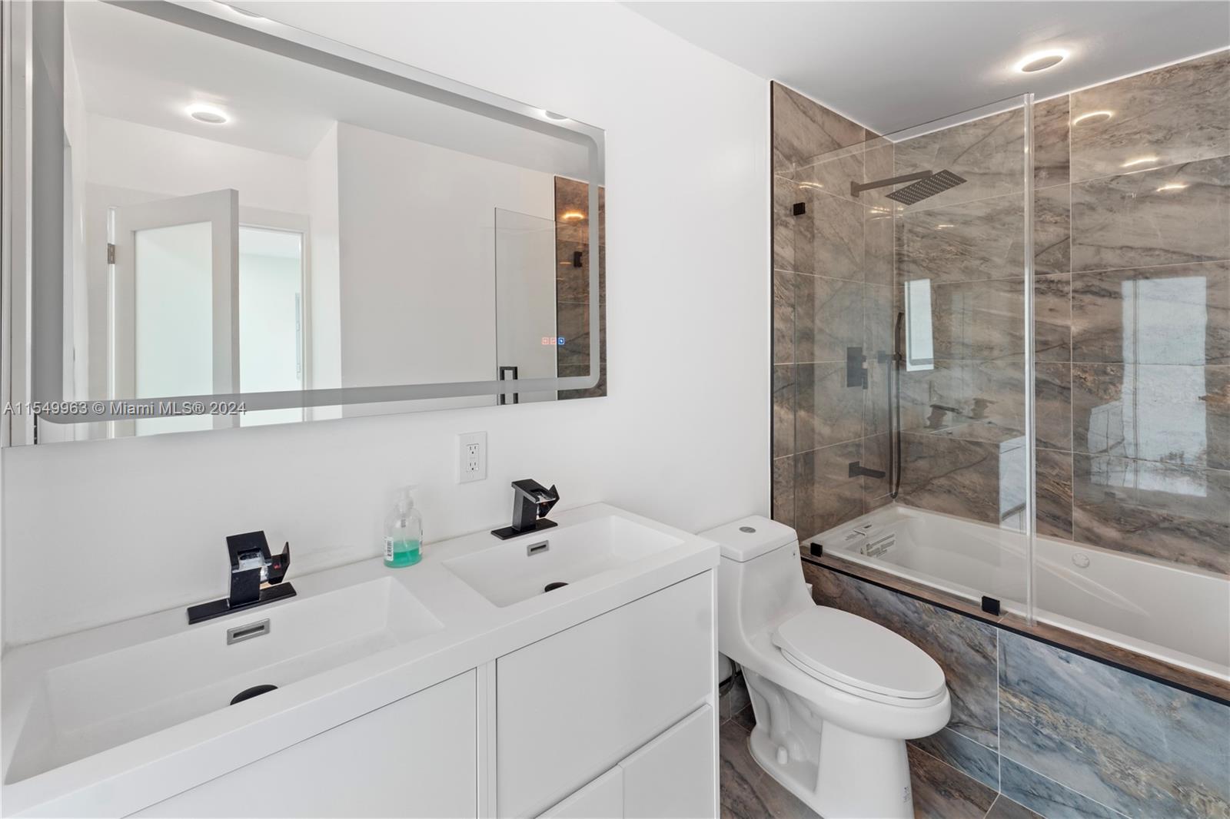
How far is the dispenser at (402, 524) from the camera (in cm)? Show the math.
Opposite edges: (405, 489), (402, 567)
Real size ≈ 17.7 cm
Apparent size = √((405 − 402)² + (567 − 489)²) = 78 px
Focal length ≈ 510 px
Distance = focal length × real size ÷ apparent size = 510 × 17.7 ÷ 78 = 115.7 cm
